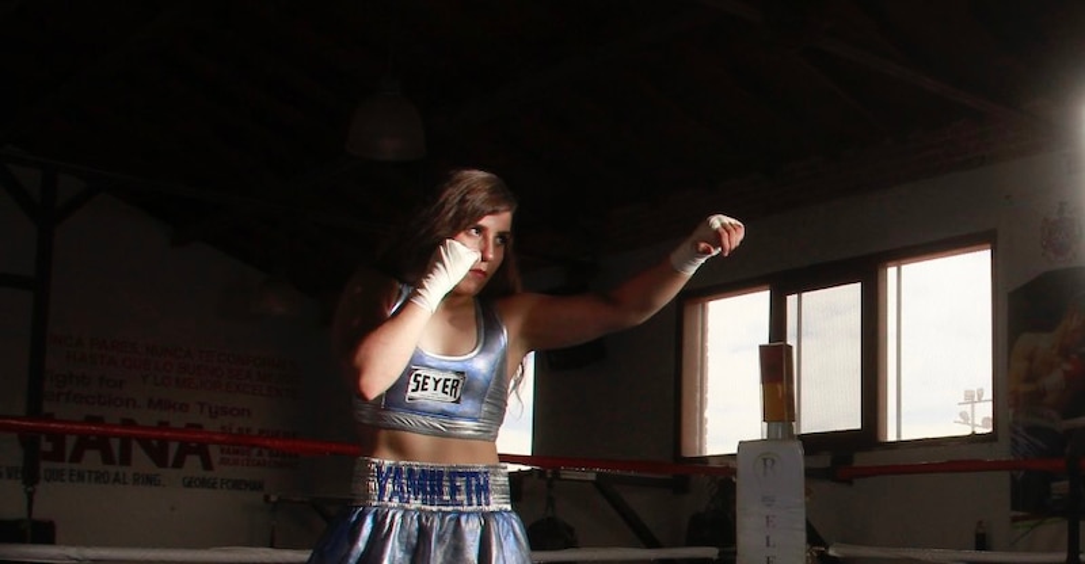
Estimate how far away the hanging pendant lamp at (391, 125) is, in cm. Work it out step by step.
Edge pixels: (387, 77), (386, 162)
Actual size ≈ 30.4 cm
Apparent size = sqrt((387 - 386)^2 + (162 - 77)^2) = 85 px
Focal length ≈ 1320 px
Depth = focal length * actual size / apparent size = 1320 * 30.4 / 85 = 472.1 cm
